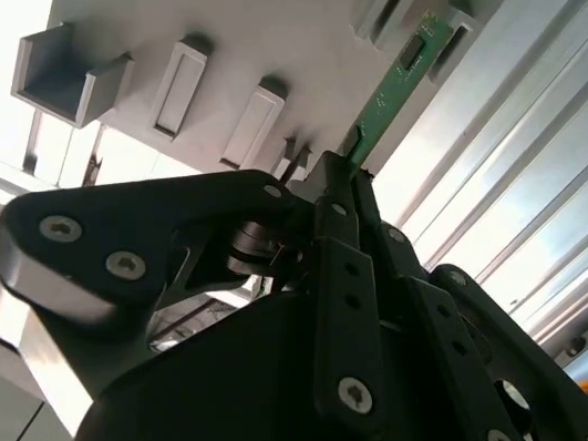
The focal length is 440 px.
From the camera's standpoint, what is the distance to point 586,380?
0.31 meters

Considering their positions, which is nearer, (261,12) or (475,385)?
(475,385)

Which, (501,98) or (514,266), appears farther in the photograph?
(514,266)

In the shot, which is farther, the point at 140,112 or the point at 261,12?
the point at 140,112

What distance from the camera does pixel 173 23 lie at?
23.5cm

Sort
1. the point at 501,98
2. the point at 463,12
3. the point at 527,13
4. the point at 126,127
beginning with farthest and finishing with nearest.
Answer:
the point at 126,127 → the point at 501,98 → the point at 527,13 → the point at 463,12

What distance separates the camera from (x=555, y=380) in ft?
0.31

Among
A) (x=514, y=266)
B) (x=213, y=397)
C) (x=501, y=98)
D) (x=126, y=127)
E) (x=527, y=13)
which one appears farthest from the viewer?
(x=514, y=266)

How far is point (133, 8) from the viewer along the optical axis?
0.23 meters

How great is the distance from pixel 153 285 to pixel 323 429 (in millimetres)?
36

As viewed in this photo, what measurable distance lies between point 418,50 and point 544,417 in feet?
0.40

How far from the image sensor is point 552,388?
3.62 inches

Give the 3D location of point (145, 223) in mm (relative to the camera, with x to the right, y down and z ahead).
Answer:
(-29, 0, 86)

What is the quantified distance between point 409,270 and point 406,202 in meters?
0.18

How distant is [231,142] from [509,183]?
177mm

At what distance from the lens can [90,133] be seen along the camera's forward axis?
28.6 cm

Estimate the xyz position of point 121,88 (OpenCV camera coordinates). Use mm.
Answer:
(-101, -77, 256)

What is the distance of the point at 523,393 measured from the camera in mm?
96

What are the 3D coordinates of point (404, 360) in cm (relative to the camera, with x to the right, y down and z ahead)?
(2.2, 2.8, 8.6)

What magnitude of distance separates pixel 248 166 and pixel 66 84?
0.11 metres

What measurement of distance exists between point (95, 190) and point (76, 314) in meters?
0.03

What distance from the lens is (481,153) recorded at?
266 mm

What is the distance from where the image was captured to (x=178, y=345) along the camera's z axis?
0.229ft
